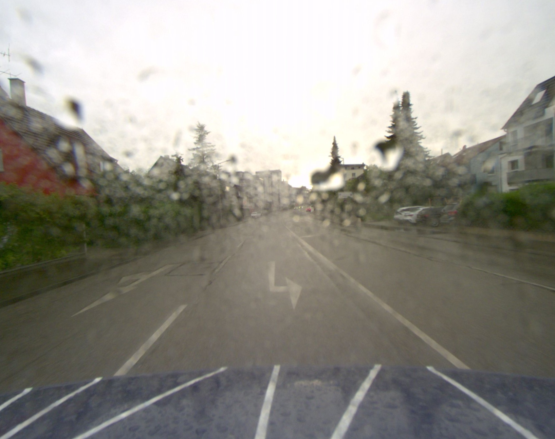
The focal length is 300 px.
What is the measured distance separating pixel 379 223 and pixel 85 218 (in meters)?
26.4

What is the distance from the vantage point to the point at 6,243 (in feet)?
25.8

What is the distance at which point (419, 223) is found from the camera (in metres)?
21.6

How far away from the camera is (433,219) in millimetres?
21290

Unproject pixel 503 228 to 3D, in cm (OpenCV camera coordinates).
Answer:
(996, 39, 1311)

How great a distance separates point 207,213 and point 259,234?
54.9 ft

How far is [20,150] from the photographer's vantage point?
16400 millimetres

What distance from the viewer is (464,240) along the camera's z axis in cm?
1379

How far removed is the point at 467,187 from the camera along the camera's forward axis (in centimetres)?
3926

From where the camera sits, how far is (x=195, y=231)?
25.9m

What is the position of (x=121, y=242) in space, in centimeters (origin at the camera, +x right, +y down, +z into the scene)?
(-798, 116, 1526)

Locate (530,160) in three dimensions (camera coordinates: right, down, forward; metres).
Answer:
(23.49, -5.46, 27.58)

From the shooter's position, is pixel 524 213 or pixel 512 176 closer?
pixel 524 213

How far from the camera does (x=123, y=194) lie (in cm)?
1555

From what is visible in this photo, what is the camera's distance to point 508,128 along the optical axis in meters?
29.5

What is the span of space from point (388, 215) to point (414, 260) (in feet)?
93.2

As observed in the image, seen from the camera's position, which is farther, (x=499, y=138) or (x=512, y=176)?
(x=499, y=138)

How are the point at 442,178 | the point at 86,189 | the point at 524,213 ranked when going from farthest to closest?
the point at 442,178 → the point at 86,189 → the point at 524,213

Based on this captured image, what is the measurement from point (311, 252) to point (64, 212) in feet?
29.1

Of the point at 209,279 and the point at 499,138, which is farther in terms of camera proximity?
the point at 499,138

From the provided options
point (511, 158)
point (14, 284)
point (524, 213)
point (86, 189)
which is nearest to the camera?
point (14, 284)

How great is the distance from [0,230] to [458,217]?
18.9 meters

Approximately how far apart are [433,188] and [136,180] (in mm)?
45782
